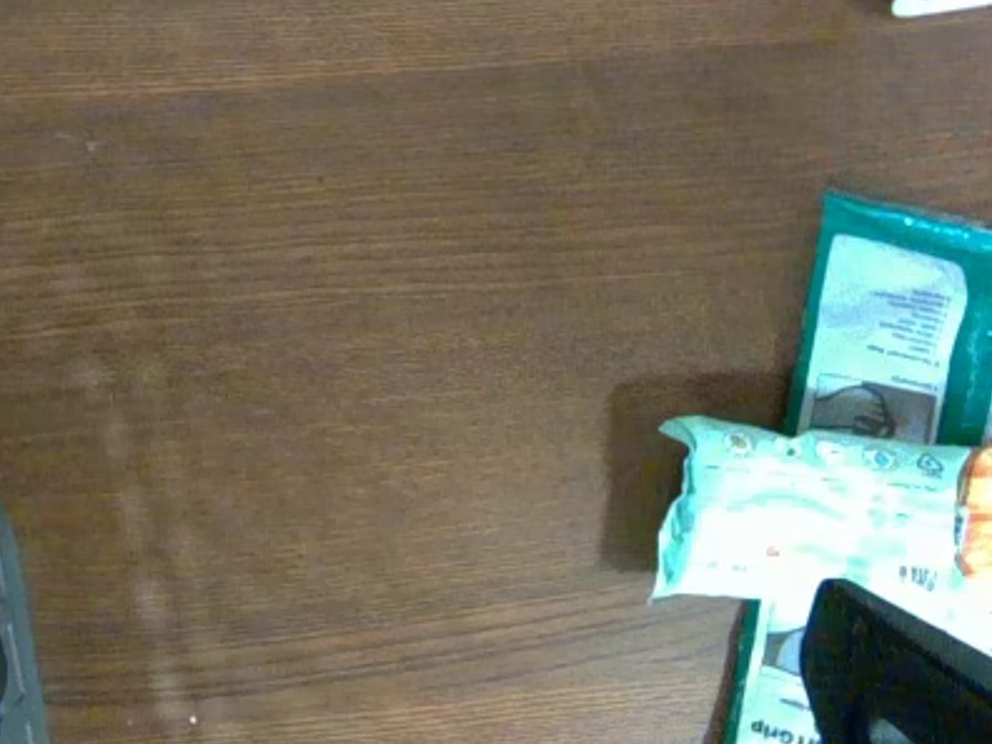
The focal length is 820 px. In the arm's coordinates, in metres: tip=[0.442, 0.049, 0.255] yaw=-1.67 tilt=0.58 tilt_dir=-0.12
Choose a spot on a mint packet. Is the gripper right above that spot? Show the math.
Mint packet: at (960, 321)
Spot straight below the gripper: (396, 496)
Gap right in the image: about 0.248 m
Gap up in the image: about 0.078 m
Image right, in the arm's axes = (cos(yaw), sin(yaw)) = (cos(-1.67), sin(-1.67)) = (-0.099, -0.995)
Image up, in the arm's axes = (-sin(yaw), cos(yaw)) = (0.995, -0.099)
Move = gap right * image right + gap up * image up = 0.248 * (-0.099, -0.995) + 0.078 * (0.995, -0.099) = (0.053, -0.254) m
New position = tip + move = (0.442, 0.049) + (0.053, -0.254) = (0.495, -0.205) m
Distance to move = sqrt(0.053^2 + (-0.254)^2) = 0.259 m
Lined up (within 0.02 m)? 0.259 >= 0.02, so no
